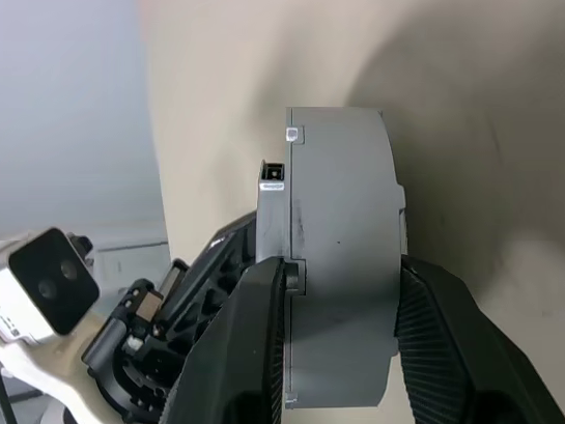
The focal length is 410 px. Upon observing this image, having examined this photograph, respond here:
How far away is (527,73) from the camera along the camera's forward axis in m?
0.092

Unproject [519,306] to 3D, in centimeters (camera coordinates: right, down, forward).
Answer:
(5.9, 2.3, 9.8)

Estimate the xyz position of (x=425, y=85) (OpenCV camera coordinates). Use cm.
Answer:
(4.2, -3.7, 12.0)

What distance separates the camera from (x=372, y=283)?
8.6 centimetres

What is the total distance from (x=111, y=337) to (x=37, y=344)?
2.9 cm

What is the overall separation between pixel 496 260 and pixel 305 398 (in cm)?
6.0

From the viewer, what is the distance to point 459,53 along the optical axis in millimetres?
108

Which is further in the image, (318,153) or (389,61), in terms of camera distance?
(389,61)

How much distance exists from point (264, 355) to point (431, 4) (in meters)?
0.106

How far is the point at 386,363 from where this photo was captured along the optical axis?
0.093 metres

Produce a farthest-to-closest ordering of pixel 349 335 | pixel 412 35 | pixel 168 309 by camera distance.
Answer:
pixel 168 309, pixel 412 35, pixel 349 335

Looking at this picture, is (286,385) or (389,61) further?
(389,61)

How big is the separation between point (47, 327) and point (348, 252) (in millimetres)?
130

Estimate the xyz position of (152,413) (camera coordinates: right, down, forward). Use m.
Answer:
(-0.059, 0.091, 0.183)

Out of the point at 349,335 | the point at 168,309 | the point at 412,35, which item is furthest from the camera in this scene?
the point at 168,309

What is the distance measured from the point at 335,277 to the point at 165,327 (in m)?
0.116

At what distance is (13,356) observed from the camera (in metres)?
0.160

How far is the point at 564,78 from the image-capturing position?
86mm

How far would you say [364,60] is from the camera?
0.144 m

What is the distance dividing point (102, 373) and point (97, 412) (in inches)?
0.65

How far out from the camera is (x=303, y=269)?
0.086m

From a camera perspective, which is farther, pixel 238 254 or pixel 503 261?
pixel 238 254

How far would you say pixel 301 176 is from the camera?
0.305ft
